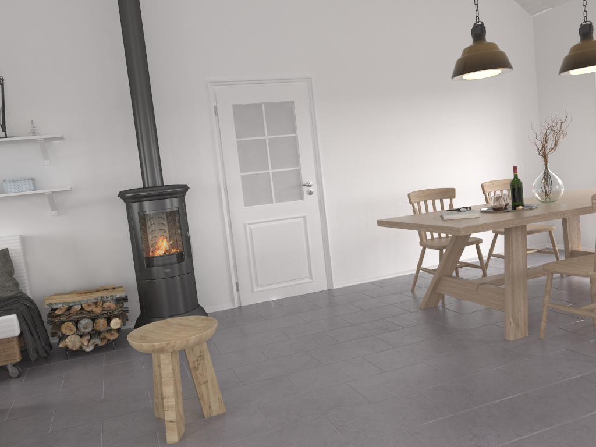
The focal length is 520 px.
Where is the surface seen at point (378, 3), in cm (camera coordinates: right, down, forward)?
(80, -219, 514)

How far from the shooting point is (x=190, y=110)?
4.56 meters

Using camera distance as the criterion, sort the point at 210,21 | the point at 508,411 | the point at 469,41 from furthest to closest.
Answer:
the point at 469,41 → the point at 210,21 → the point at 508,411

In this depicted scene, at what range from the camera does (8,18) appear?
159 inches

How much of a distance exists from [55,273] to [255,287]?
1.72 meters

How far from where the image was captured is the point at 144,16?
4.39m

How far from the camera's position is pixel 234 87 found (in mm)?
4689

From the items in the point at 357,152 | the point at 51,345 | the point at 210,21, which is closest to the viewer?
the point at 51,345

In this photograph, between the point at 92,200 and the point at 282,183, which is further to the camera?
the point at 282,183

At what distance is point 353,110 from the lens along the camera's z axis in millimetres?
5098

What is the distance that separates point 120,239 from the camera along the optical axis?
14.5ft

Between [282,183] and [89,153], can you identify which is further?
[282,183]

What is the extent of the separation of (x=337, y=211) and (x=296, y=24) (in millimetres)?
1812

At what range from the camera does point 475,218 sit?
3369mm

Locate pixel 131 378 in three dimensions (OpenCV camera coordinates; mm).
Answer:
(-1044, 975, 3244)

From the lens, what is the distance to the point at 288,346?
353cm

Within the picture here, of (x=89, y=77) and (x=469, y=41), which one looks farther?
(x=469, y=41)

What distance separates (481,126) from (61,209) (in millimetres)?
4293

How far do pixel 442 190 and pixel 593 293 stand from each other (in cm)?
169

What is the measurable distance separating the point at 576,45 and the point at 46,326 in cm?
473

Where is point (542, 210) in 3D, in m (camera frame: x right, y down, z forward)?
(1.62, -0.09, 3.42)

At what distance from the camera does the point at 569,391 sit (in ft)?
8.00

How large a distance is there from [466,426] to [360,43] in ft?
12.8
